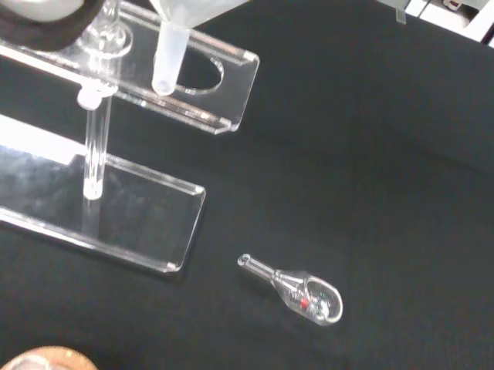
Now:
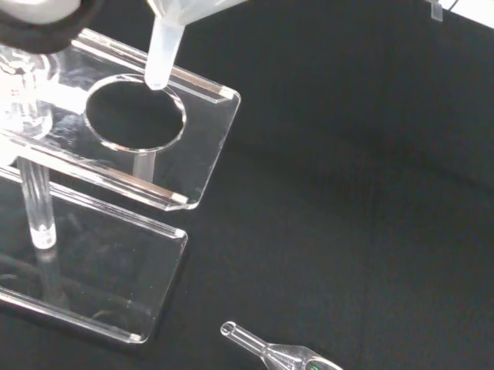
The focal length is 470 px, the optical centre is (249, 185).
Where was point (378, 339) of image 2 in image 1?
[363, 270]
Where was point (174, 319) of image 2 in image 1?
[199, 253]
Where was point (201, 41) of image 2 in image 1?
hidden
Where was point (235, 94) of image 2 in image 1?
[255, 57]
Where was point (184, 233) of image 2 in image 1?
[202, 189]
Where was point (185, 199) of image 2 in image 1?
[230, 122]
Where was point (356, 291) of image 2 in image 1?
[343, 235]
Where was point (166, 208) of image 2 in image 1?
[215, 131]
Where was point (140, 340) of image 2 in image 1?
[175, 267]
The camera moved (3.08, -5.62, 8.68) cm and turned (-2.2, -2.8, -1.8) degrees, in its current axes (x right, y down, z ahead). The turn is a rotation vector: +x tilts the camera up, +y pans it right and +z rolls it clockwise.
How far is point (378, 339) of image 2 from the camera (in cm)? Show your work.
Match in image 1: (363, 270)
Lens distortion: small
With the camera's turn undone = (363, 270) rotated by (2.2, 2.8, 1.8) degrees = (384, 256)
Disparity in y = 256 - 339 = -83 px
Pixels from centre = 256 - 185 = 71 px
Depth = (focal length · move down - pixels from centre · move ahead) / disparity = (470 · (-5.62) - 71 · 8.68) / (-83) = (-2641.4 - 616.28) / (-83) = -3257.68 / (-83) = 39.2 cm
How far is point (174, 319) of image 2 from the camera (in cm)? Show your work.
Match in image 1: (199, 253)
Lens distortion: small
With the camera's turn undone = (199, 253) rotated by (2.2, 2.8, 1.8) degrees = (220, 233)
Disparity in y = 233 - 319 = -86 px
Pixels from centre = 233 - 185 = 48 px
Depth = (focal length · move down - pixels from centre · move ahead) / disparity = (470 · (-5.62) - 48 · 8.68) / (-86) = (-2641.4 - 416.64) / (-86) = -3058.04 / (-86) = 35.6 cm
